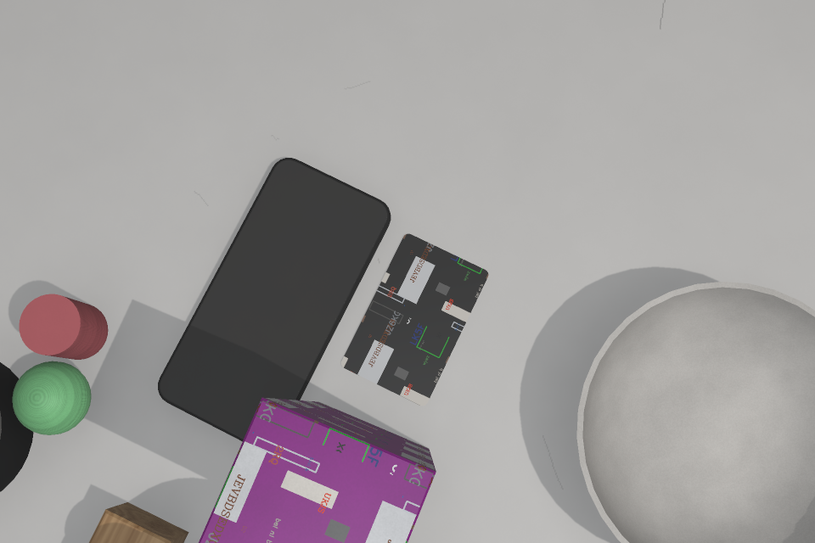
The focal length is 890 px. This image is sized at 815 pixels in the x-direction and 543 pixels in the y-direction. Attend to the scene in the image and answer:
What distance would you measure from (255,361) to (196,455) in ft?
0.20

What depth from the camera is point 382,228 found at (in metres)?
0.51

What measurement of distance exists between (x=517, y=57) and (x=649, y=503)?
0.875 ft

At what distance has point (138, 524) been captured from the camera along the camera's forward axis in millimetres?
457

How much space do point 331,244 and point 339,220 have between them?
0.01m

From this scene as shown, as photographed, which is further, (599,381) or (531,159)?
(531,159)

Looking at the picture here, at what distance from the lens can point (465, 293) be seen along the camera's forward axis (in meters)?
0.51

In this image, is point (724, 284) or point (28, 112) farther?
point (28, 112)

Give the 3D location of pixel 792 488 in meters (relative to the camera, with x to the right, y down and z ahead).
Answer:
(0.208, 0.117, 0.480)

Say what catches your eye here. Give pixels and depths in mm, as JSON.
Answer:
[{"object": "bowl", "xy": [705, 419], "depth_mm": 493}, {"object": "ball", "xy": [51, 398], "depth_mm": 465}]

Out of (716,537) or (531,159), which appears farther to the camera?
(531,159)

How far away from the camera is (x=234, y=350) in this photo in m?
0.50

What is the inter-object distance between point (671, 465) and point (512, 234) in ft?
0.51

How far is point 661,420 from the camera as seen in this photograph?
49.3 centimetres

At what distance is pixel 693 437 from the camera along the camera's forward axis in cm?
49.2

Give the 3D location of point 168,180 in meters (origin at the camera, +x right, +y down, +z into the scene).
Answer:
(-0.140, -0.054, 0.522)

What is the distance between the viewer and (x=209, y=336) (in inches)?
19.65

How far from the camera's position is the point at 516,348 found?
504 mm
